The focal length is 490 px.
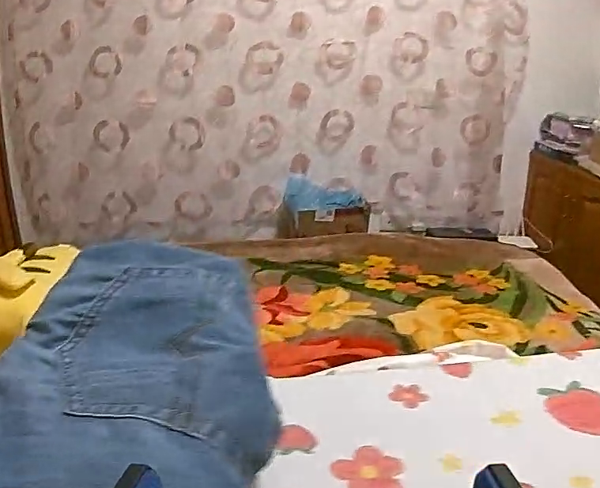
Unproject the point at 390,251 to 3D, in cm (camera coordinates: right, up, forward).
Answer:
(26.3, -1.9, 141.8)

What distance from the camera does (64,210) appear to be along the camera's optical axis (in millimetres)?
1988

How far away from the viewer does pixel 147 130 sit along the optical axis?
6.375 feet

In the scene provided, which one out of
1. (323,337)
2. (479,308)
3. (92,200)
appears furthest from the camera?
(92,200)

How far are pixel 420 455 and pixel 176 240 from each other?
1.87m

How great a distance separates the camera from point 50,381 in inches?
10.21

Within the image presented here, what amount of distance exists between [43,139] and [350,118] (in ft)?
4.29

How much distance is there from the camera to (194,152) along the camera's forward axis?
6.568 feet

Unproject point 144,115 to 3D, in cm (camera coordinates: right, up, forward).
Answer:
(-63.3, 55.1, 192.3)

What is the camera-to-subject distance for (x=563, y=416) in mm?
369

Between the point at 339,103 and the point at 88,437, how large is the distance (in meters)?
1.96

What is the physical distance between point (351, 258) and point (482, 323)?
1.444ft

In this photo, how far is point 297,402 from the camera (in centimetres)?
39.1

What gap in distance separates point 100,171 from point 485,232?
5.758 feet

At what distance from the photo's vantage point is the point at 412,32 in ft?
6.44

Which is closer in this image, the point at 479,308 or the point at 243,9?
the point at 479,308

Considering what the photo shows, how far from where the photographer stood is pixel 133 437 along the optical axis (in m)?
0.22

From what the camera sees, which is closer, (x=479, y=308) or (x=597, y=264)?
(x=479, y=308)

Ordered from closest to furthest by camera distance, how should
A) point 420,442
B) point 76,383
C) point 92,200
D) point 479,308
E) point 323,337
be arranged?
point 76,383, point 420,442, point 323,337, point 479,308, point 92,200

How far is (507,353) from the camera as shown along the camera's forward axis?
79.9cm

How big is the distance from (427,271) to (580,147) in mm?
1201

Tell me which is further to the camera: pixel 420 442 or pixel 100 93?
pixel 100 93

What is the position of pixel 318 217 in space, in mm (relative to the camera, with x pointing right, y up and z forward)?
(74, 107, 1946)
